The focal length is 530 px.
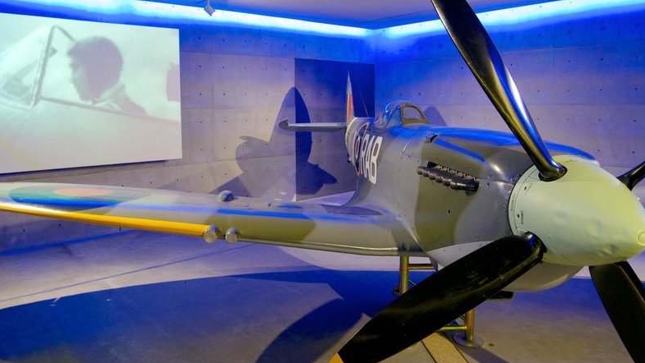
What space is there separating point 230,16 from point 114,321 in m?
5.44

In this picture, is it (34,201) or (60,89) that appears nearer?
(34,201)

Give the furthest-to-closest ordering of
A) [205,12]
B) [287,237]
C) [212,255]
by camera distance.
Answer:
[205,12], [212,255], [287,237]

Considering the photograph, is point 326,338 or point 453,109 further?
point 453,109

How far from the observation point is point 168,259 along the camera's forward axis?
630 centimetres

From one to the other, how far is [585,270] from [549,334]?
2.17 metres

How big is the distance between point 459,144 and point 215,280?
10.2ft

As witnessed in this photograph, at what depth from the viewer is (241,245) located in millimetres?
6871

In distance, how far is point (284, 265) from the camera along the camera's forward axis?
20.0 ft

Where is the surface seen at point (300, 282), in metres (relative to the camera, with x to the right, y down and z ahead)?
(-0.23, 1.05, 5.48)

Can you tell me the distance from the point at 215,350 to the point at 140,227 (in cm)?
112

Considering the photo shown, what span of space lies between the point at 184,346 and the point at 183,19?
213 inches

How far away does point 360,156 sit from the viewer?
598cm

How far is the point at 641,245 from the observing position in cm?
235

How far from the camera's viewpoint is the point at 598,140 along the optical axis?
772 centimetres

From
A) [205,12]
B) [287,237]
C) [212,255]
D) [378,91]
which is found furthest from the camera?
[378,91]

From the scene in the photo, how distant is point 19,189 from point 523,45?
733cm

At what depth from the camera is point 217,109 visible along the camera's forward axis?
8.45 metres

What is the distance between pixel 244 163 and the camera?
8.89 metres

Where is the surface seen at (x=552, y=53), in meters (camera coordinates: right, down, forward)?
(3.51, -1.95, 8.06)

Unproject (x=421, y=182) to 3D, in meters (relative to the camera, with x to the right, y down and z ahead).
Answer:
(0.73, 0.01, 3.91)

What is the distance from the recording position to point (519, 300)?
16.5 feet

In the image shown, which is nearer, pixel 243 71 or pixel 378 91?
pixel 243 71
